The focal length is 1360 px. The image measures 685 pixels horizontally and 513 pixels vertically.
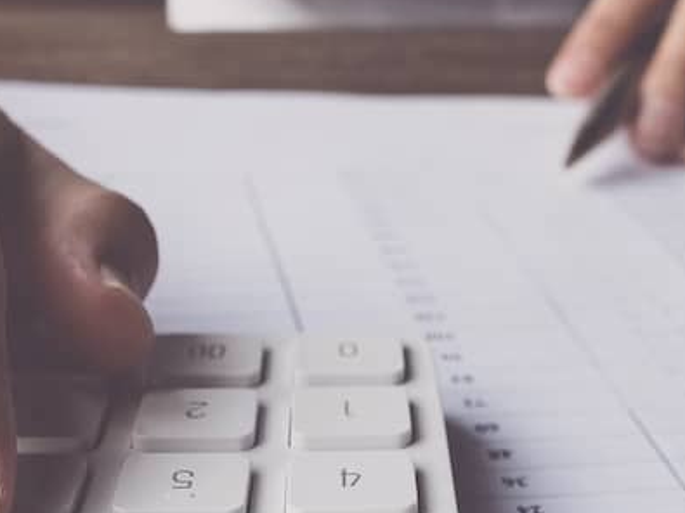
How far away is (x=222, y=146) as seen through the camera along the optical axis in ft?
1.59

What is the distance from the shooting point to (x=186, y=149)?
0.48 meters

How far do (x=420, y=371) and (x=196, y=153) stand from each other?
22cm

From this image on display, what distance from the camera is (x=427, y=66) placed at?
1.96ft

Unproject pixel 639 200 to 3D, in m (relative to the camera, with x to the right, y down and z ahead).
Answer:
(0.10, -0.02, 0.46)

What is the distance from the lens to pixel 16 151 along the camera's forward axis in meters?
0.31

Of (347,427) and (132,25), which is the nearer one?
(347,427)

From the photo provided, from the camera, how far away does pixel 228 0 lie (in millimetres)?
934

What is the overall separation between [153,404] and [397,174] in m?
0.22

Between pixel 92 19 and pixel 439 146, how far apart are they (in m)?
0.23

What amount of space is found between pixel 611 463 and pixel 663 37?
12.5 inches

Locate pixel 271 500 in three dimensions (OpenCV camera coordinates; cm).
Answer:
(-1, 4, 23)

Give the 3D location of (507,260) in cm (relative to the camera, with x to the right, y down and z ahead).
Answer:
(5, 0, 39)

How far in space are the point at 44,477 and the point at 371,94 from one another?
0.34 metres

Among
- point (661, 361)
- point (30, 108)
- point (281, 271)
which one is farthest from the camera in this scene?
point (30, 108)

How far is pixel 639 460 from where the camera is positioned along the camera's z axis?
265 mm

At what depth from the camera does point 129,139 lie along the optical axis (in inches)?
18.9

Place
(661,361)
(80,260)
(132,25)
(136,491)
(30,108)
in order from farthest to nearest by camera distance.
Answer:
1. (132,25)
2. (30,108)
3. (661,361)
4. (80,260)
5. (136,491)

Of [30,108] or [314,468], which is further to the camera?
[30,108]

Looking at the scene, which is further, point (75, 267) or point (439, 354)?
point (439, 354)

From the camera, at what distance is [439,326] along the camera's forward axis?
34cm

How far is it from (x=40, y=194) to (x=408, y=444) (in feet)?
0.32

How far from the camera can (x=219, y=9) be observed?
94cm
